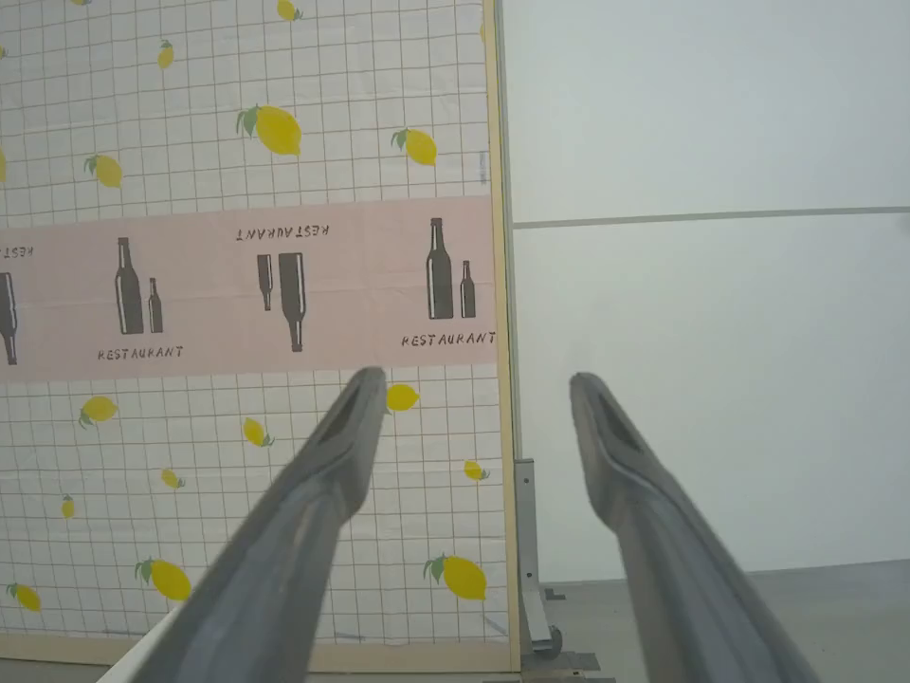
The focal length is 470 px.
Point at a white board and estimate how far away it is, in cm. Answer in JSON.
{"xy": [799, 342], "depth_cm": 100.2}
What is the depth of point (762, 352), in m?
1.006
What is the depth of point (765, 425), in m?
1.016
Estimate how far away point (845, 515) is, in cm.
102.1
